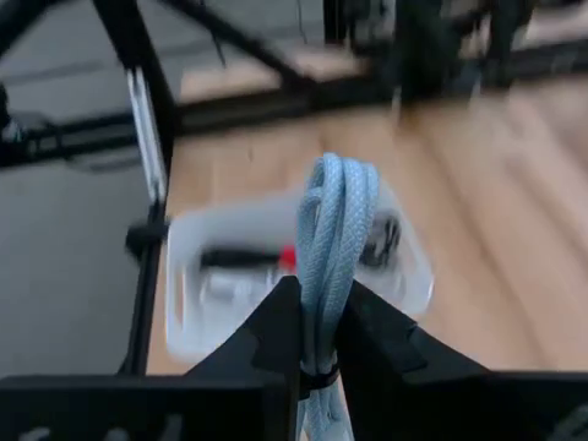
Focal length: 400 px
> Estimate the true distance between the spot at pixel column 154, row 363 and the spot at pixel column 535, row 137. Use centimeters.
48.6
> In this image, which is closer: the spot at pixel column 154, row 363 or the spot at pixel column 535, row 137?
spot at pixel column 154, row 363
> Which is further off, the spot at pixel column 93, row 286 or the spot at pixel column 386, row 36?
spot at pixel column 93, row 286
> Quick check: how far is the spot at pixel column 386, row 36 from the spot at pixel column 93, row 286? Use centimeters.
129.9
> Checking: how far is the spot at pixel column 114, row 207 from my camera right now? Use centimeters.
156.3
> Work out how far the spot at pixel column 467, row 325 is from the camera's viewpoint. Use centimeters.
34.4
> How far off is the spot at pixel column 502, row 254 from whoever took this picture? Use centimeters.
38.3
